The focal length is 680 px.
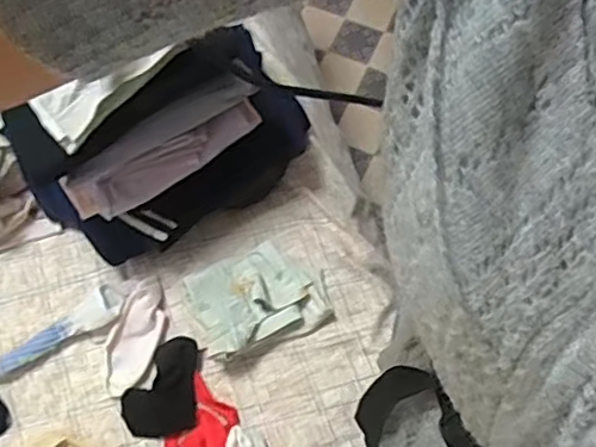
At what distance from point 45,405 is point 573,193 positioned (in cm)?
82.7

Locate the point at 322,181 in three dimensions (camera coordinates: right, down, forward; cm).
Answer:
(3.5, -6.0, 97.0)

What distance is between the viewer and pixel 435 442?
0.365m

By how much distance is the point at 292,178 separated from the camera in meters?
0.959

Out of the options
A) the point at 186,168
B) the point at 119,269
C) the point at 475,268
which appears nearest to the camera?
the point at 475,268

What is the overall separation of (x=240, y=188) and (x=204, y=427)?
0.302 m

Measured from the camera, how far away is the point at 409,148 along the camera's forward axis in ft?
0.729

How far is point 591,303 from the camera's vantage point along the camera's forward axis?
184mm

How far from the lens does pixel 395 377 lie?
1.225 feet

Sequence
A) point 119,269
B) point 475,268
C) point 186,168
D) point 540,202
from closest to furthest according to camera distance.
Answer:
1. point 540,202
2. point 475,268
3. point 186,168
4. point 119,269

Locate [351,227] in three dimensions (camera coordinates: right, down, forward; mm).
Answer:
(74, 5, 951)

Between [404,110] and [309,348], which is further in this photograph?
[309,348]

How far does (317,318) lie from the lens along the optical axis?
0.876m

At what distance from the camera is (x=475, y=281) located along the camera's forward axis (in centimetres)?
20.5

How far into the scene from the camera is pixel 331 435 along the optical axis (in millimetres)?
832

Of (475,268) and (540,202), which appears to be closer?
(540,202)

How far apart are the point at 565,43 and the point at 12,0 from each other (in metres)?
0.151

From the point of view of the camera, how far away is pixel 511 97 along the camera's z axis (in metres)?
0.171

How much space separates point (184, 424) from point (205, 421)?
0.026 m

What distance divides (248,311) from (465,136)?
68.4cm

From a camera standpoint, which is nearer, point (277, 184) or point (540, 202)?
point (540, 202)

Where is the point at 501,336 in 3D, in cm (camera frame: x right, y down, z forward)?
(6.3, 3.5, 21.0)

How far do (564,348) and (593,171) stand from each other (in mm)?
57
